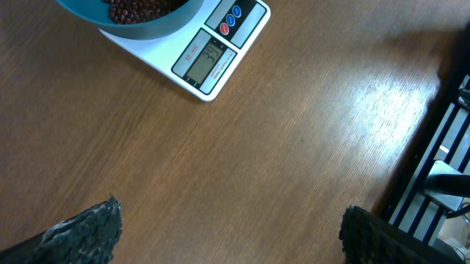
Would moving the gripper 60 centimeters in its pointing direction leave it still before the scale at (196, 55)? no
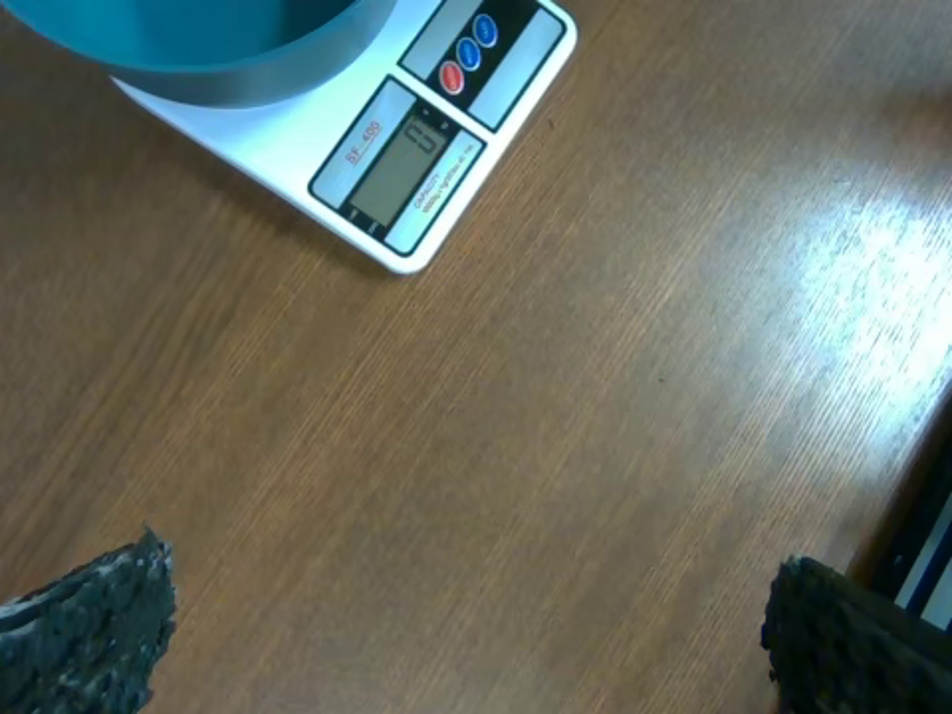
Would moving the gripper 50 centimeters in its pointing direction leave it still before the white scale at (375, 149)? no
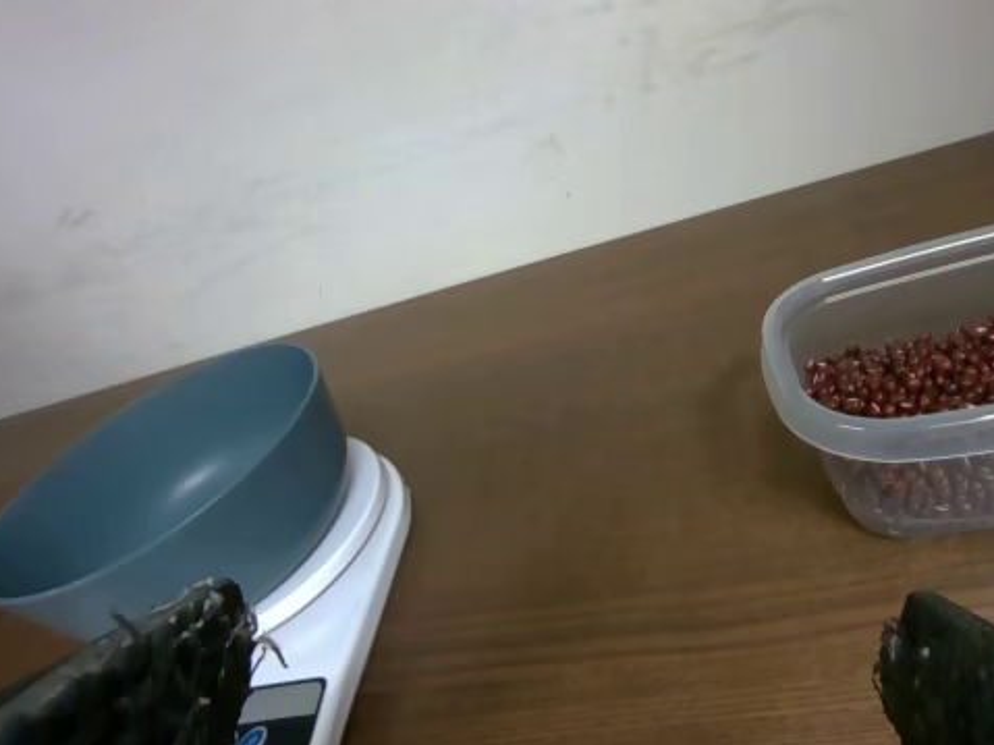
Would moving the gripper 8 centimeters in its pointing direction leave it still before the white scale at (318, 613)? yes
